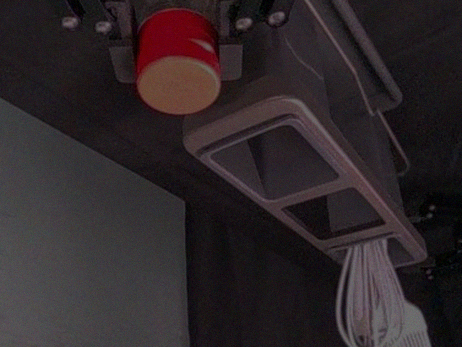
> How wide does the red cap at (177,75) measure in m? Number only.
0.024
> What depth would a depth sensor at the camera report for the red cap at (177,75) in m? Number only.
0.142
